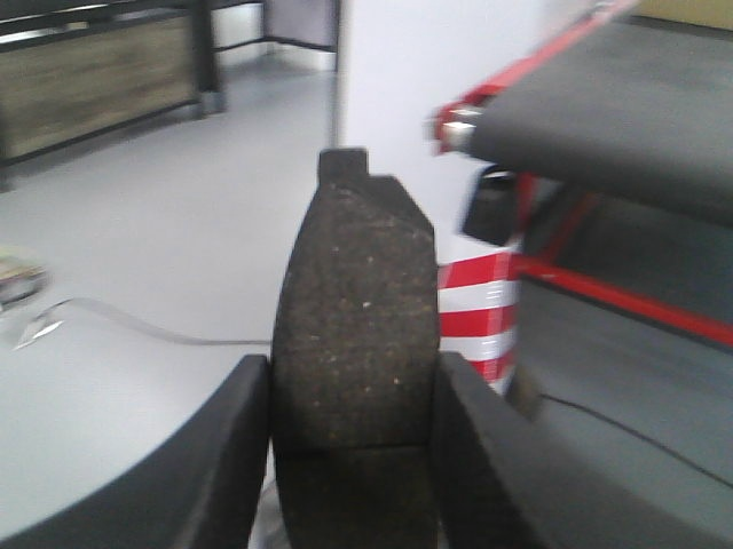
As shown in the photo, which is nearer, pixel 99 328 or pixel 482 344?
pixel 482 344

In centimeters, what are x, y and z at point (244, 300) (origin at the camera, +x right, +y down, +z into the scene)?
(-36.6, 17.3, 191.4)

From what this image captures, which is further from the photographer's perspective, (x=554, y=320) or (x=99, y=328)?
(x=99, y=328)

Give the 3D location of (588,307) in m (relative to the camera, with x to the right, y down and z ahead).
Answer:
(0.731, 0.180, 1.763)

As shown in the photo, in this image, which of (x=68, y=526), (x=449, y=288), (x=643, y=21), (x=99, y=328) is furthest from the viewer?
(x=99, y=328)

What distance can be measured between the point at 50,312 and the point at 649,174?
1838mm

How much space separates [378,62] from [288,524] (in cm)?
168.7

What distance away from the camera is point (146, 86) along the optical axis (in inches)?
119.56

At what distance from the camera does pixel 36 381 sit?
1.65 meters

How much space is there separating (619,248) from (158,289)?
1596 mm

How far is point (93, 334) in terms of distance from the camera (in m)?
1.81

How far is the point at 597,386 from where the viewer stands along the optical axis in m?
1.48

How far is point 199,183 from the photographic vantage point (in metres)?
2.70

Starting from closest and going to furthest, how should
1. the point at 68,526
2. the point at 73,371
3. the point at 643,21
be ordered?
1. the point at 68,526
2. the point at 643,21
3. the point at 73,371

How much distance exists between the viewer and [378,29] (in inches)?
64.46

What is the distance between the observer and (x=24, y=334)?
1828mm

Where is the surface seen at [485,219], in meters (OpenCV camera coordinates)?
(0.274, -0.063, 1.169)

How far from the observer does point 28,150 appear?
261.5cm

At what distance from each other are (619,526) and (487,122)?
3.277ft

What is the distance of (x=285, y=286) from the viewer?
0.395 ft

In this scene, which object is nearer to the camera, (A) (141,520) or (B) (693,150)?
(A) (141,520)

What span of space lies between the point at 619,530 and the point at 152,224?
2494 mm

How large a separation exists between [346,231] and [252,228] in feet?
7.31
